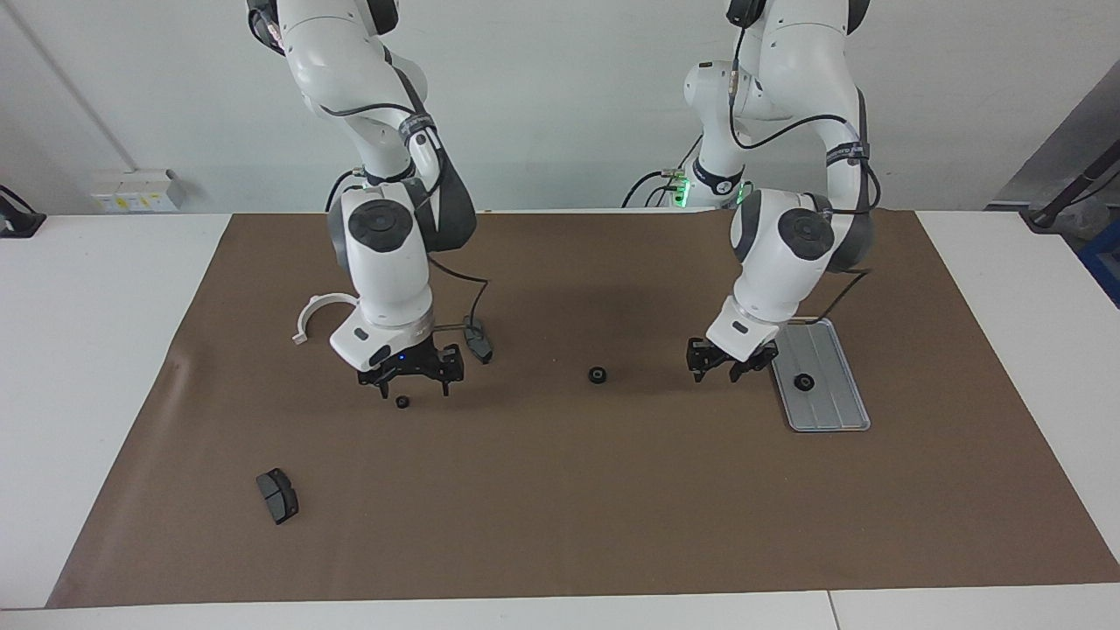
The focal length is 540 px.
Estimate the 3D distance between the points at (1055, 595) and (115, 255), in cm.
179.9
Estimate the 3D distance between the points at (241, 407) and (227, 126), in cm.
122.2
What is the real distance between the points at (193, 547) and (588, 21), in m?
1.523
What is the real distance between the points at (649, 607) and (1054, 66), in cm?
208.2
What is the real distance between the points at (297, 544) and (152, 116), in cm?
158.1
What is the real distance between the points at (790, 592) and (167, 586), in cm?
90.4
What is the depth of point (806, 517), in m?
0.849
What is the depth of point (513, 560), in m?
0.805
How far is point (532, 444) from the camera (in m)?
0.912
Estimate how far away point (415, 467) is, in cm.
88.5
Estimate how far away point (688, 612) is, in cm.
77.2
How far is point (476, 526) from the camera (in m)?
0.833
